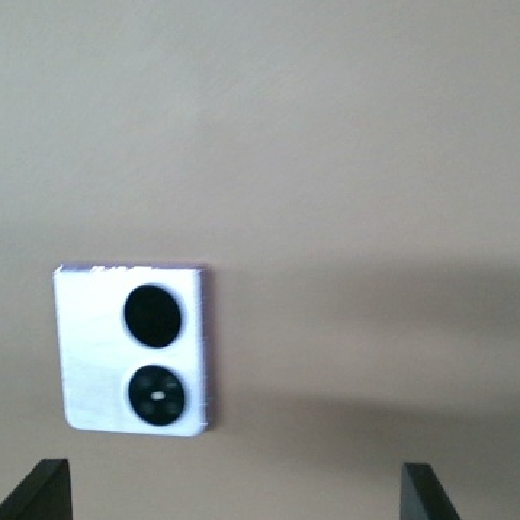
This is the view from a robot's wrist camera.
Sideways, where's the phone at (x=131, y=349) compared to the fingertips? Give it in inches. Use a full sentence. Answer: To be in line with the phone at (x=131, y=349), the fingertips should slide 2.4 inches to the left.
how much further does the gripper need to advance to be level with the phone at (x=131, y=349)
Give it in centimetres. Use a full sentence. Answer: The fingertips would draw even with the phone at (x=131, y=349) after a forward move of 12.2 centimetres.
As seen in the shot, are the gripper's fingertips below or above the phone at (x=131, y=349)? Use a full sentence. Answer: The gripper's fingertips appear below the phone at (x=131, y=349) in the shot.
